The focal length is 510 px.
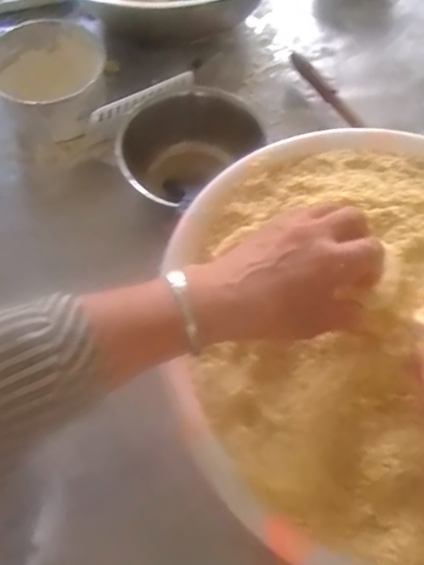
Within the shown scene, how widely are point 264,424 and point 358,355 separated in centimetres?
9.4

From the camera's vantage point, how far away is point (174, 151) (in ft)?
2.193

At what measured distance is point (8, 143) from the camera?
665 millimetres

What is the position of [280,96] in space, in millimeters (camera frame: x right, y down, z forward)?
(102, -274, 726)

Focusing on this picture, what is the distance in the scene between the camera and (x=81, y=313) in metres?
0.341

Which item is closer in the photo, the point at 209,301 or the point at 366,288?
the point at 209,301

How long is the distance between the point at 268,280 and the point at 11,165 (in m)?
0.458

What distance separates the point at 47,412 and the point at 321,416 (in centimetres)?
20.1

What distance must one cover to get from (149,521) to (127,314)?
251 mm

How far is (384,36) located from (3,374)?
2.603ft

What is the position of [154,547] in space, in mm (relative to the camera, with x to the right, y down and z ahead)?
(-52, 235, 497)

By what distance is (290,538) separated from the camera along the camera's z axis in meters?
0.368

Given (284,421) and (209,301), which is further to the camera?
(284,421)

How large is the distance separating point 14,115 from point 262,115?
0.342 m

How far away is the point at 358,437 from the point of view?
0.405m

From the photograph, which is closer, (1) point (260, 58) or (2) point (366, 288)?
(2) point (366, 288)

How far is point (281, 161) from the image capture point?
519mm

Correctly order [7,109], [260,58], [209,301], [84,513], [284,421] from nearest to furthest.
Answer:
[209,301], [284,421], [84,513], [7,109], [260,58]

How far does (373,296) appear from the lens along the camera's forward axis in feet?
1.419

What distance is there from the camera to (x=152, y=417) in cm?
52.3

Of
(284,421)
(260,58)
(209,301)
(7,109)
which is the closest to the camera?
(209,301)

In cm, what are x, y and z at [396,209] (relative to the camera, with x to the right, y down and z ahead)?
(17.8, -7.2, 49.0)

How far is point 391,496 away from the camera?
394 millimetres
